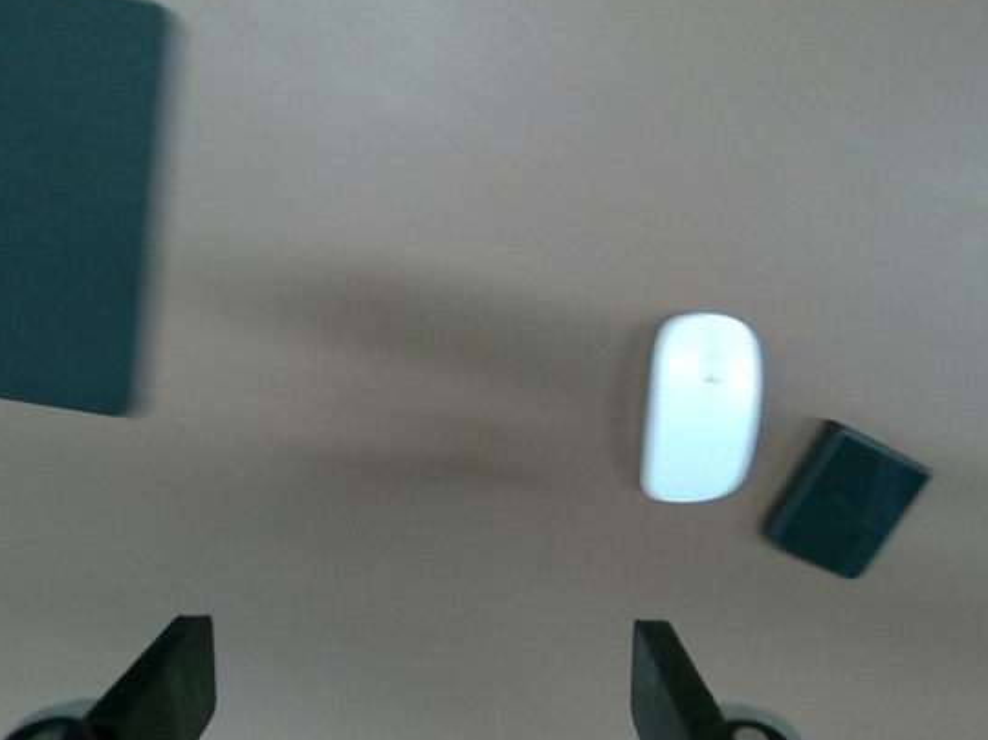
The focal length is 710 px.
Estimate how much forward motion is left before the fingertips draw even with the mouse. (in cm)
About 24.2 centimeters.

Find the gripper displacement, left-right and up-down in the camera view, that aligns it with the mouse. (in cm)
14.3 centimeters to the right and 1.0 centimeters up should do it.

